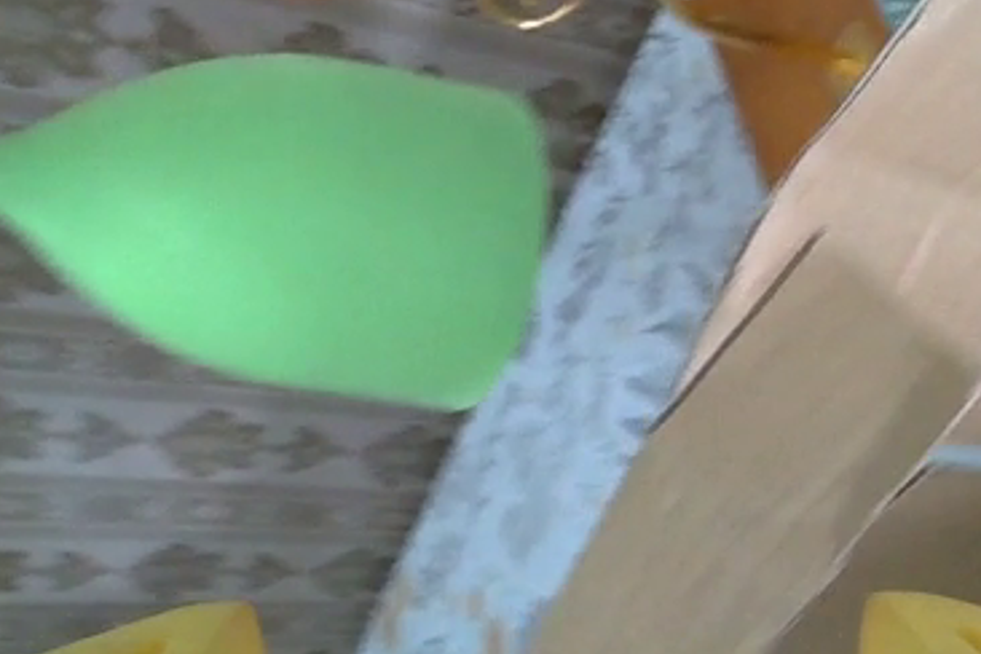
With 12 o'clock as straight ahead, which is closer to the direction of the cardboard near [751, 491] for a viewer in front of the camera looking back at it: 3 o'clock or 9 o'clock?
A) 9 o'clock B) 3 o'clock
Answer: A
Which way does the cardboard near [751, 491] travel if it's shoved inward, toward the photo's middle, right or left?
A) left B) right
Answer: A
